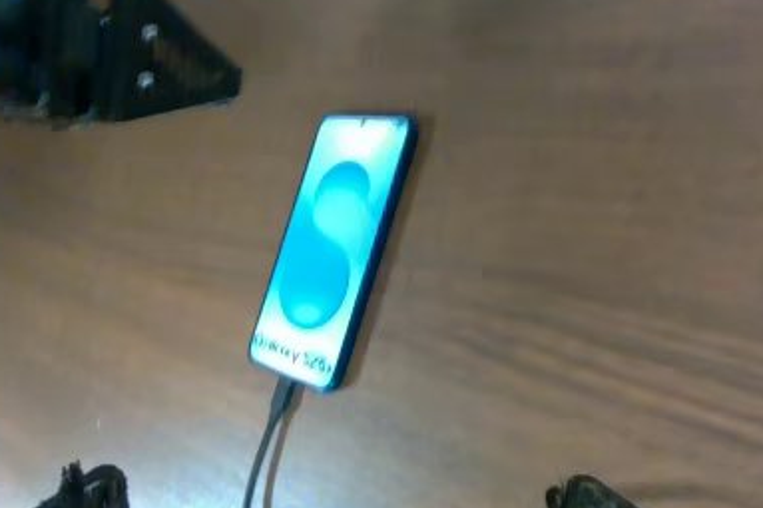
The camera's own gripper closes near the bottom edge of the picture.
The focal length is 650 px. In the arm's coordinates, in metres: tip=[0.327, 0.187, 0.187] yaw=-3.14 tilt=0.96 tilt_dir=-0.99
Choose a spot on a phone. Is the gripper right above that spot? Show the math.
Phone: pixel (361, 154)
Going straight down, the gripper lands at: (675, 493)
Gap right in the image ≈ -0.142 m
Gap up in the image ≈ 0.185 m
Image right, in the arm's axes = (cos(yaw), sin(yaw)) = (cos(-3.14), sin(-3.14)) = (-1.000, -0.002)
Image up, in the arm's axes = (-sin(yaw), cos(yaw)) = (0.002, -1.000)
Move = gap right × image right + gap up × image up = -0.142 × (-1.000, -0.002) + 0.185 × (0.002, -1.000) = (0.142, -0.185) m
Goal = tip + move = (0.327, 0.187) + (0.142, -0.185) = (0.469, 0.002) m
Length of the move = √(0.142² + (-0.185)²) = 0.233 m
Lined up (within 0.02 m)? 0.233 ≥ 0.02, so no
